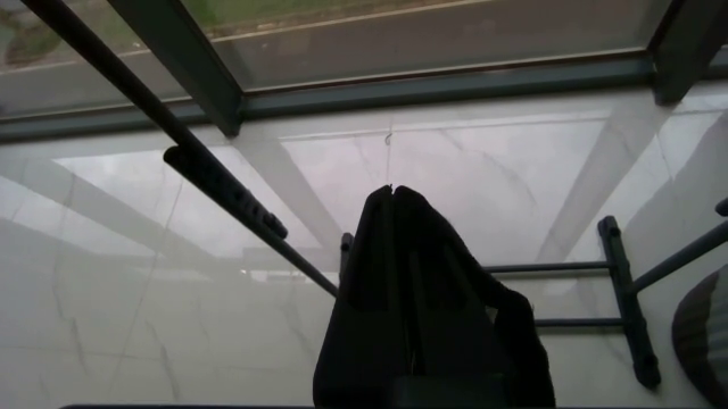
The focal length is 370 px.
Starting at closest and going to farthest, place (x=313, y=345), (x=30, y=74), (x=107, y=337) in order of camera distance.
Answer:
1. (x=313, y=345)
2. (x=107, y=337)
3. (x=30, y=74)

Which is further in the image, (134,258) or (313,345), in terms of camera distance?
(134,258)

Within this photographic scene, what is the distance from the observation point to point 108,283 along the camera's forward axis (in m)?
1.272

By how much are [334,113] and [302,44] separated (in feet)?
0.858

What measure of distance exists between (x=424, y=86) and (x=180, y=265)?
1030mm

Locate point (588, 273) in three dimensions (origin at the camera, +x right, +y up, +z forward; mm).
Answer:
(597, -179, 956)

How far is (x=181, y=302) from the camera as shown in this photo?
3.864 ft

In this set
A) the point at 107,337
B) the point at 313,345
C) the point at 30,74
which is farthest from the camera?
the point at 30,74

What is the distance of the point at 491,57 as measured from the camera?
121.5 centimetres

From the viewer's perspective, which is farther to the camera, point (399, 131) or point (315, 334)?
point (399, 131)

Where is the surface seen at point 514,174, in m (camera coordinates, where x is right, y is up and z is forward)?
(0.471, 0.093, 1.122)

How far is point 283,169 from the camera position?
1320 millimetres

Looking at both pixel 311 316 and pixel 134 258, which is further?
pixel 134 258

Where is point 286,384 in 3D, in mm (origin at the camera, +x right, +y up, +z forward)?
(-201, -491, 1002)

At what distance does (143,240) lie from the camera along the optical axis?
132.0cm

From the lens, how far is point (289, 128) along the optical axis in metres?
1.397

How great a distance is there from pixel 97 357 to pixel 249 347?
1.714 ft

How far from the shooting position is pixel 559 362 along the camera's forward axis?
886 mm

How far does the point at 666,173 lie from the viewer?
3.359 feet

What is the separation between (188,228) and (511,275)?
3.489ft

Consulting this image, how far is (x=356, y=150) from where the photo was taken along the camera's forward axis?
4.224 ft

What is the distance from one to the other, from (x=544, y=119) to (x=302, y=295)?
0.942 m

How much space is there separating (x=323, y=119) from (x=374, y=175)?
0.324m
